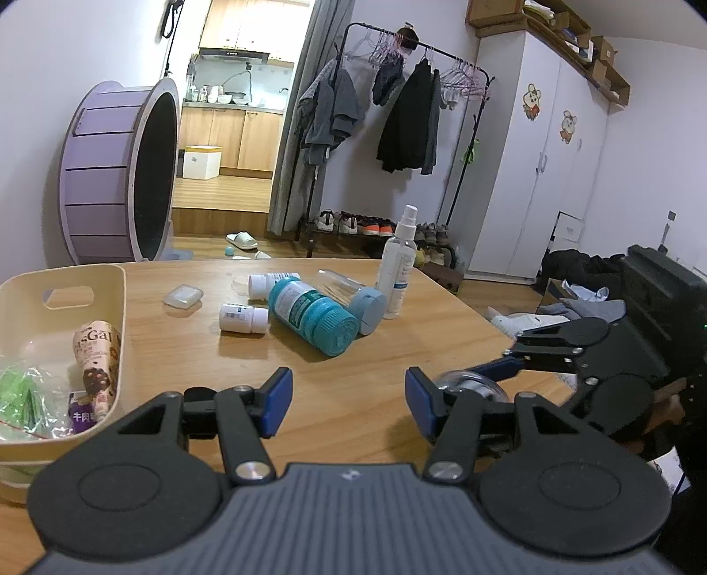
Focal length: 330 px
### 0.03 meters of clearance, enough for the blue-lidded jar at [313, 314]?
no

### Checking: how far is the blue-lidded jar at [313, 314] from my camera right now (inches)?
11.9 inches

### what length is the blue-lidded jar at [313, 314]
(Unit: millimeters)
98 millimeters

